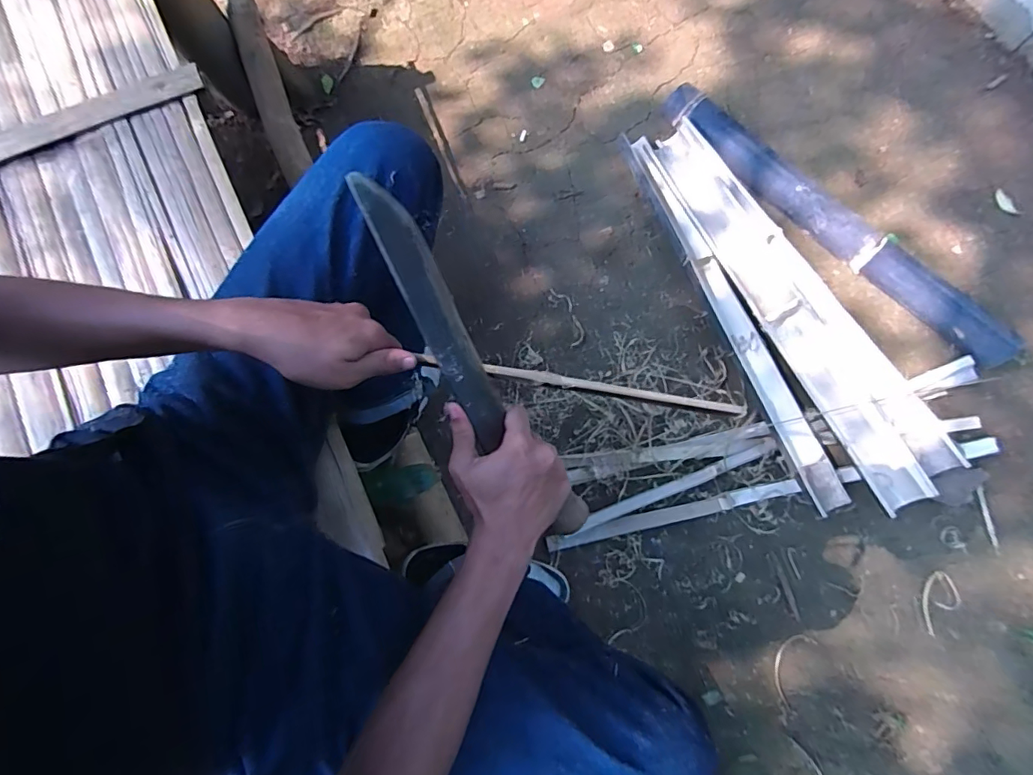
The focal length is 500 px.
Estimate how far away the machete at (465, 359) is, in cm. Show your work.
Edge pixels: (349, 175), (566, 533)
Physical span ≈ 34.2 cm
Apparent span = √((566 - 349)² + (533 - 175)²) = 419 px
Distance = focal length × physical span / apparent span = 500 × 34.2 / 419 = 40.8 cm
